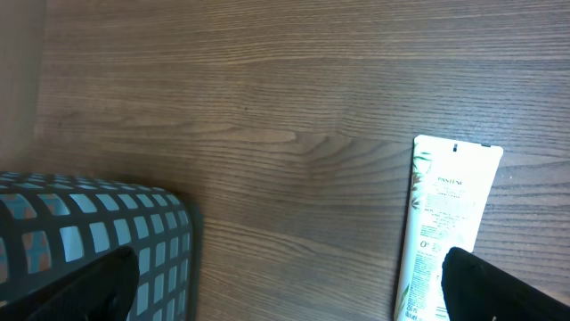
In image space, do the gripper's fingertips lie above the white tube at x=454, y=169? No.
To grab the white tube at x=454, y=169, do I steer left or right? Right.
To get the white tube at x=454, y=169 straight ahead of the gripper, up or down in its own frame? Down.
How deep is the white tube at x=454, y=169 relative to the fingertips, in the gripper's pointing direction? 176 millimeters.
